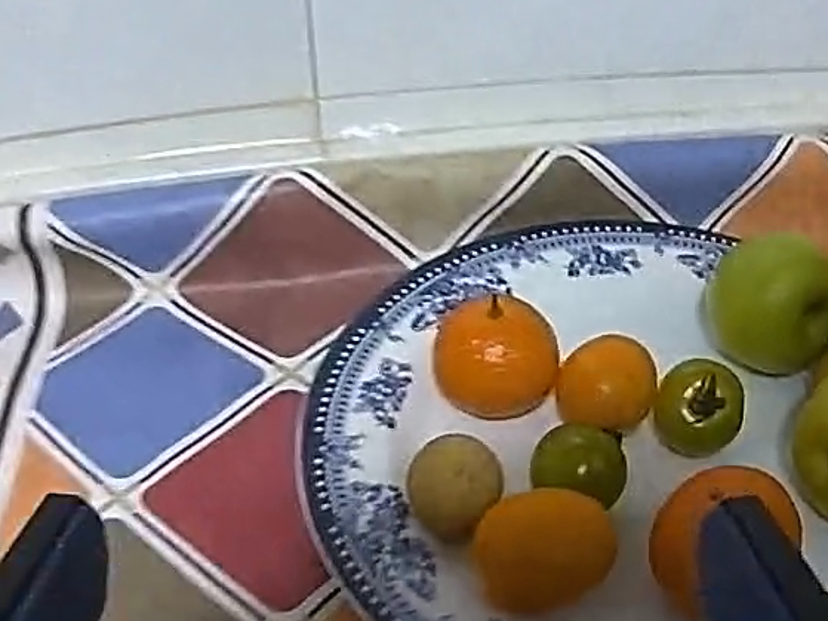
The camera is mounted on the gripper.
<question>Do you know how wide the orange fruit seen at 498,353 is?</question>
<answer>3.9 cm.</answer>
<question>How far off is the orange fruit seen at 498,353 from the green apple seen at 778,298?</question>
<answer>9.5 cm.</answer>
